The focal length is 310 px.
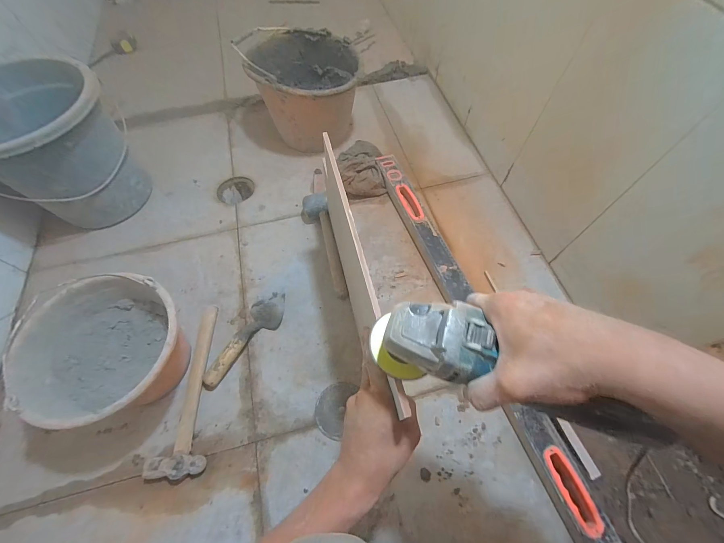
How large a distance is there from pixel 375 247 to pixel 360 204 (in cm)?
14.3

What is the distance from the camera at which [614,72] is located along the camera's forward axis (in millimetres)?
508

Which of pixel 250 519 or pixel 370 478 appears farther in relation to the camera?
pixel 250 519

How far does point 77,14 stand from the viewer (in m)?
1.166

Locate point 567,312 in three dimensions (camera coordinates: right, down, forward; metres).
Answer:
(0.158, 0.032, 0.236)

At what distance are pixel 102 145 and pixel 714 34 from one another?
1.030 m

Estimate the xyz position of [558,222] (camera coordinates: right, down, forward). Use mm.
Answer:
(431, -106, 674)

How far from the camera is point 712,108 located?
38.8 centimetres

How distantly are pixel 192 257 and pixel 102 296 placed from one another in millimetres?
218

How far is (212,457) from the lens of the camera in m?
0.554

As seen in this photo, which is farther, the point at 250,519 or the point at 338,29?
the point at 338,29

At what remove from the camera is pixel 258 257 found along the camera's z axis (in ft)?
2.494

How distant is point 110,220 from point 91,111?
0.280m

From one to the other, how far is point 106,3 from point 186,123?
968 millimetres

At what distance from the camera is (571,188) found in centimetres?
62.9

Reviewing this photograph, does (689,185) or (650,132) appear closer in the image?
(689,185)

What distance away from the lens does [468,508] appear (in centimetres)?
51.3

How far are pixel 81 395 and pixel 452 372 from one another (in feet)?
2.146

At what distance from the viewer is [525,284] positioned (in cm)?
69.6

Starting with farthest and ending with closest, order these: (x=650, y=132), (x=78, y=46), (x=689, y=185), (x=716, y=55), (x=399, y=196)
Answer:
1. (x=78, y=46)
2. (x=399, y=196)
3. (x=650, y=132)
4. (x=689, y=185)
5. (x=716, y=55)

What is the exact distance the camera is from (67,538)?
50.9 centimetres

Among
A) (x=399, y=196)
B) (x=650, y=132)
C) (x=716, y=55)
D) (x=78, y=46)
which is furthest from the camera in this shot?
(x=78, y=46)

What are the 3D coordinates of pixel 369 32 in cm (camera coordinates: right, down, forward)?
(3.2, -98.3, 126.6)
